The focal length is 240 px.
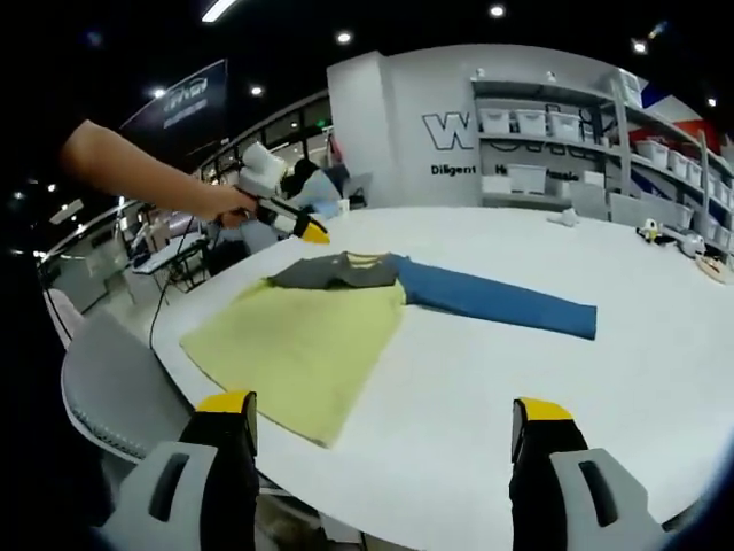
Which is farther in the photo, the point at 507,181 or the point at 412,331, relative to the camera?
the point at 507,181

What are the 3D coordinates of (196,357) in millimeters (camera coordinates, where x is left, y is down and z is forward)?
(296, 113, 297)

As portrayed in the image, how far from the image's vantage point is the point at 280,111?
304.6 cm

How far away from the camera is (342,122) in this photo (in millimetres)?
2383

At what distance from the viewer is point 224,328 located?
36.7 centimetres

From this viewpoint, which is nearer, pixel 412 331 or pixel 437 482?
pixel 437 482

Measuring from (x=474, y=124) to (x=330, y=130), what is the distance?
1692 mm

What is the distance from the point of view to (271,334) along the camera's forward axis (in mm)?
341

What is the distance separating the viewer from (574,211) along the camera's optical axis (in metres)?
0.706

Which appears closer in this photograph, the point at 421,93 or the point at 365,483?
the point at 365,483

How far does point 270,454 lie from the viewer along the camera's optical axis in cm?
16.7

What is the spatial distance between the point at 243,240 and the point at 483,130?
2.665m

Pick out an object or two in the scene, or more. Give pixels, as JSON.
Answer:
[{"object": "grey chair", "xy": [115, 385]}]

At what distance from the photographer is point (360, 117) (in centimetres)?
228.6

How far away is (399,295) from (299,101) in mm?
4066

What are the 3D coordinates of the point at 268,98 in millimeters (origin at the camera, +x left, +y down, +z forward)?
(1941, -3288, 2924)

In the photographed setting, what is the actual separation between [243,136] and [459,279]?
5125 millimetres

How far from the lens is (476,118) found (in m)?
1.660
